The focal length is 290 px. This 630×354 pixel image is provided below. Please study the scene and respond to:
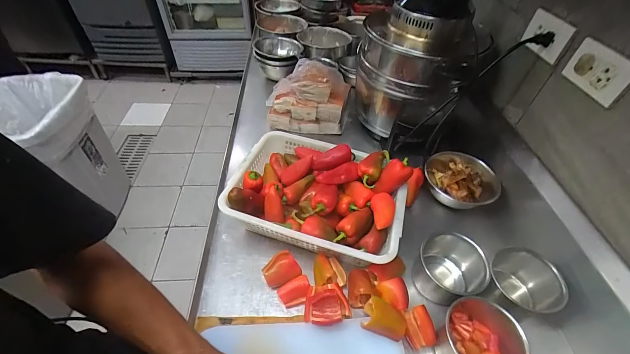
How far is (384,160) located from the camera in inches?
26.57

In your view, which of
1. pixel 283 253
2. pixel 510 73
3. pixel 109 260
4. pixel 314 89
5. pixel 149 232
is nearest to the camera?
pixel 109 260

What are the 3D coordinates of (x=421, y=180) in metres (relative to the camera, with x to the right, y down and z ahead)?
(0.270, 0.009, 0.739)

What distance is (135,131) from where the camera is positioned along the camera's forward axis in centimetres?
231.1

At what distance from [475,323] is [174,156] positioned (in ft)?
6.977

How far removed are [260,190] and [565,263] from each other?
61.5cm

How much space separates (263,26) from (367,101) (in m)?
0.804

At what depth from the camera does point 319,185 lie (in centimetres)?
62.0

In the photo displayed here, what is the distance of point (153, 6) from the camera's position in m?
2.293

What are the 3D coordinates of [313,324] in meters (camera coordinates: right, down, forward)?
(-0.003, 0.245, 0.487)

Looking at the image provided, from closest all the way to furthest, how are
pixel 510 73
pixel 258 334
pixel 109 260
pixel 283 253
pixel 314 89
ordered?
pixel 109 260, pixel 258 334, pixel 283 253, pixel 510 73, pixel 314 89

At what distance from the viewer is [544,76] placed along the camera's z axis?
0.637 metres

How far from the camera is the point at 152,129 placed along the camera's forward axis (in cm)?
229.4

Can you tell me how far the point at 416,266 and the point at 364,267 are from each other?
0.354 feet

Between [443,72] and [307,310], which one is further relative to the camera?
[443,72]

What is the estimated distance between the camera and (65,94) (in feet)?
4.618

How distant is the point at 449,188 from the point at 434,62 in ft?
0.952

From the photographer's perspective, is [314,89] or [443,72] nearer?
[443,72]

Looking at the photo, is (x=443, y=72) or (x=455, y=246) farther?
(x=443, y=72)

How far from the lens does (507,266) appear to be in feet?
1.848

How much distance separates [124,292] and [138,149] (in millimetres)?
2293

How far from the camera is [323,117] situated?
0.847m

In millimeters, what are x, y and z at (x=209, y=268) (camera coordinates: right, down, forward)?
(-209, 180, 576)
